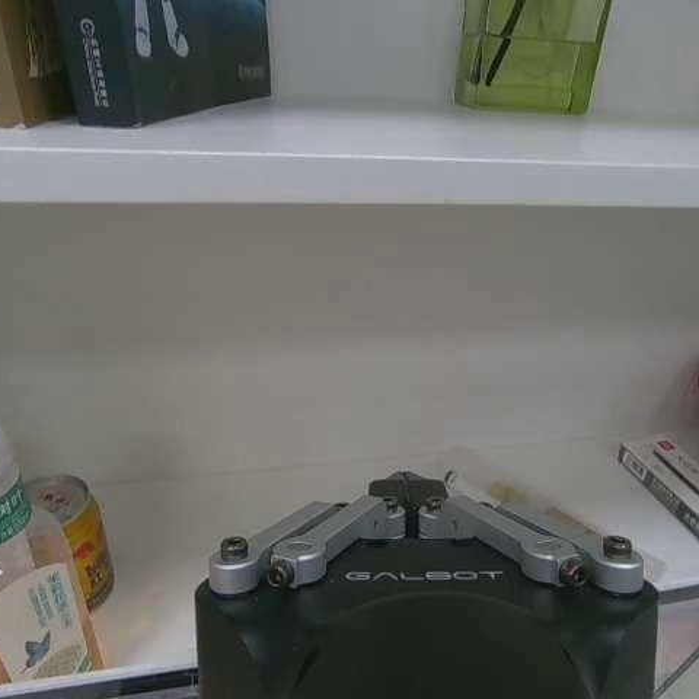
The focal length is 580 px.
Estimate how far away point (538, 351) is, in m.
0.58
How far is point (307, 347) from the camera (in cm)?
51.7
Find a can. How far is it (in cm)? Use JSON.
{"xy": [64, 495], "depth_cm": 40.4}
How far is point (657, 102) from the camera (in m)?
0.48
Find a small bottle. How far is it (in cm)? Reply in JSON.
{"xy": [0, 567], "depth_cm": 29.2}
